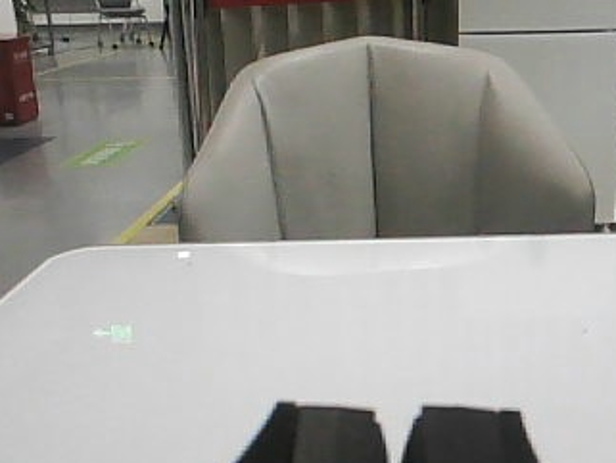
Range to the point at (x=152, y=281)? Round it. Tell me briefly.
The point at (x=152, y=281) is at a depth of 33 inches.
between the point at (x=534, y=262) and the point at (x=438, y=139) which is further from camera
Answer in a sentence.
Of the point at (x=534, y=262) and the point at (x=438, y=139), the more remote from the camera is the point at (x=438, y=139).
If you measured straight from the point at (x=267, y=146) to the point at (x=267, y=291) with a ruler, what would you get? Round it. Answer in a sentence.
As the crow flies, the point at (x=267, y=146) to the point at (x=267, y=291) is 15 inches.
The point at (x=267, y=291) or the point at (x=267, y=146): which one is farther away from the camera? Answer in a sentence.
Comparing how far the point at (x=267, y=291) and the point at (x=267, y=146) are from the camera, the farther is the point at (x=267, y=146).
what's the real distance the point at (x=597, y=260) to the point at (x=152, y=281)
Round it. Answer in a sentence.
In the real scene, the point at (x=597, y=260) and the point at (x=152, y=281) are separated by 15 inches, point to point.
